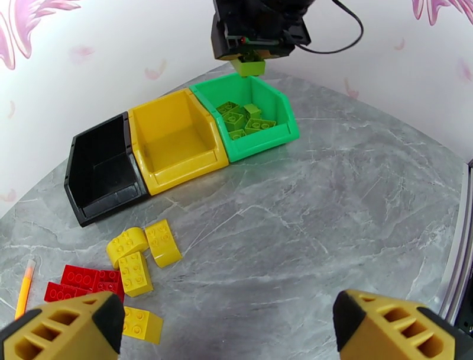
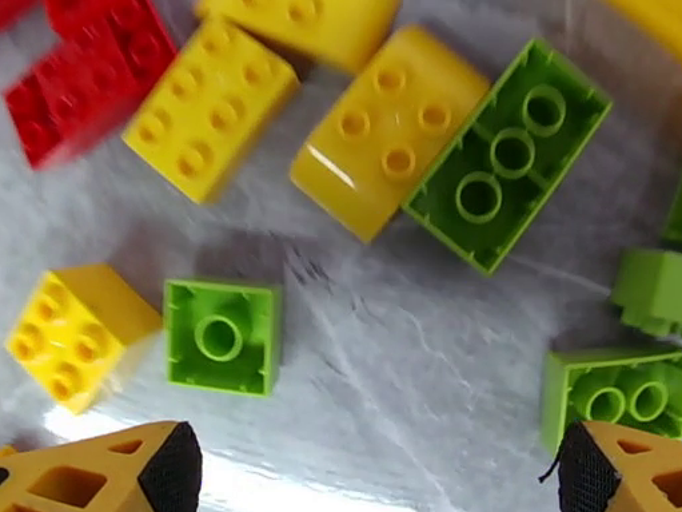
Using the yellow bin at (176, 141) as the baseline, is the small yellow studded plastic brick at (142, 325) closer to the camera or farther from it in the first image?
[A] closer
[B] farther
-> A
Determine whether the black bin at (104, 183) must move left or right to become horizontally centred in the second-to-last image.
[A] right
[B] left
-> A
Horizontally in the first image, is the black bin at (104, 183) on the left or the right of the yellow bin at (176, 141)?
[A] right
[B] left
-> B
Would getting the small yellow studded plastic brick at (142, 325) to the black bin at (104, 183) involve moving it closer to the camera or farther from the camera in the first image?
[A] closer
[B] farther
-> B
